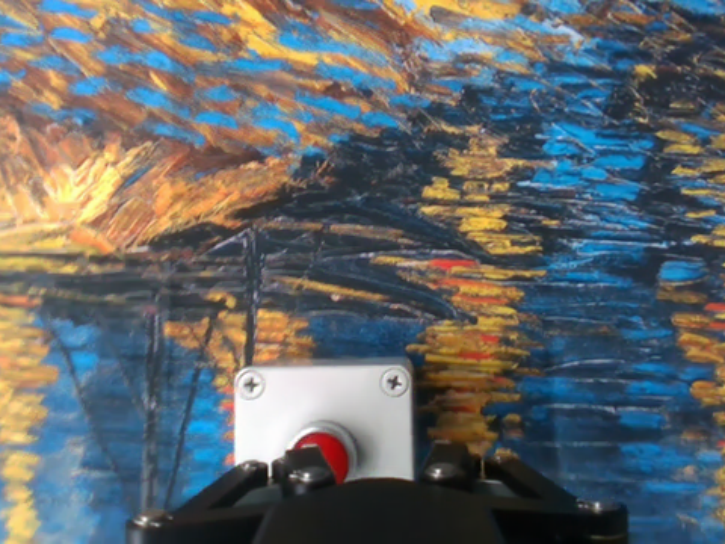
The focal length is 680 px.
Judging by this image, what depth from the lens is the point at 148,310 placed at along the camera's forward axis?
0.35 m

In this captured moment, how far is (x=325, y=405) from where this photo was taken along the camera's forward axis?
0.26 metres

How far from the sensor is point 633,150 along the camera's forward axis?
33.2 centimetres

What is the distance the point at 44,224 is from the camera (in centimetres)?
35.7

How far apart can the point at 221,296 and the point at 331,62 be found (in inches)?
5.17

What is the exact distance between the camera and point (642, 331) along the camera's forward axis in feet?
1.07

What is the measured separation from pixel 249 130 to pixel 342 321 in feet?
0.35

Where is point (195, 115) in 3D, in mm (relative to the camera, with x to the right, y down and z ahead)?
(-85, -80, 353)

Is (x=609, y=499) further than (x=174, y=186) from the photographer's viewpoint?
No

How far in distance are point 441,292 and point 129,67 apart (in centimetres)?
19.8

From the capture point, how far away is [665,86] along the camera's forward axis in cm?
33.2

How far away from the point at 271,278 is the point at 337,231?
0.04 metres

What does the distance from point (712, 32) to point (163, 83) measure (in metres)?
0.28

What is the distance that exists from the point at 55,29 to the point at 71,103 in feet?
0.13

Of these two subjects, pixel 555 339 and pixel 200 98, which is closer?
pixel 555 339

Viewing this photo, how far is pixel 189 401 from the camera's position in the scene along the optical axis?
13.63 inches

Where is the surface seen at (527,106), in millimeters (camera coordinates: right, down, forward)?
(83, -83, 338)

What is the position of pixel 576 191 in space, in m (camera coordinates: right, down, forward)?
(0.106, -0.040, 0.333)

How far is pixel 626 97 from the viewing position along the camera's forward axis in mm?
334

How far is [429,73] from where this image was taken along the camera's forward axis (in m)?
0.34
